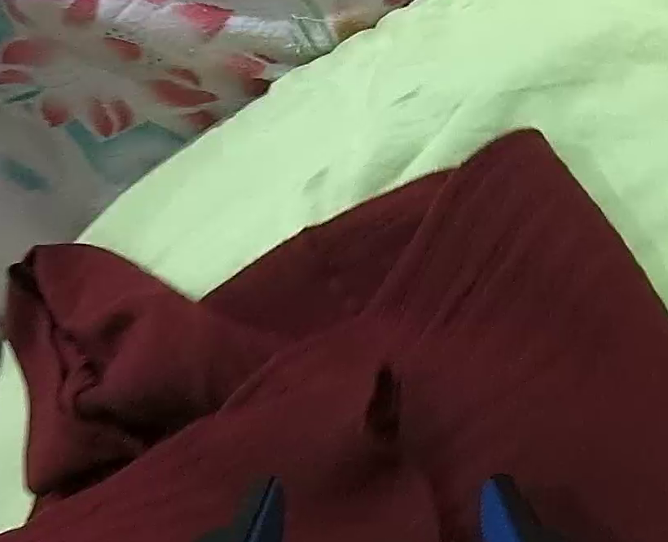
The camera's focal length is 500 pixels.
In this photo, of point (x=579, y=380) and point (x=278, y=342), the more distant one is point (x=278, y=342).
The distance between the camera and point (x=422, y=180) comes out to 197 millimeters.
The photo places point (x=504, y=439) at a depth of 123 millimeters.
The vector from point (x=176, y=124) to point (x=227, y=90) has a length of 55 millimeters.
